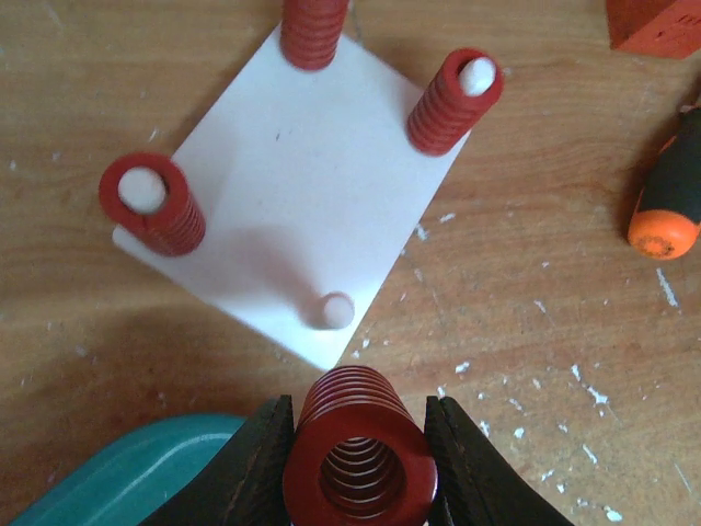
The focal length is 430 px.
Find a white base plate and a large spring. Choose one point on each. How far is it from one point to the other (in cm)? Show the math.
White base plate: at (312, 186), depth ≈ 21.8 cm
Large spring: at (362, 466), depth ≈ 9.3 cm
Offset across the image ≈ 8.8 cm
Depth offset = 21.8 − 9.3 = 12.5 cm
Distance = √(offset across the image² + depth offset²) = √(8.8² + 12.5²) = 15.3 cm
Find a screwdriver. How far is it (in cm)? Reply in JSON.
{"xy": [665, 224], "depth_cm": 24.0}
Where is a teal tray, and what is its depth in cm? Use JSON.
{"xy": [125, 482], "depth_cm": 18.5}
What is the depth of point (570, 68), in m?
0.288
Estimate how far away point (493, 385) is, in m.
0.239
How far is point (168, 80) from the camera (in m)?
0.225
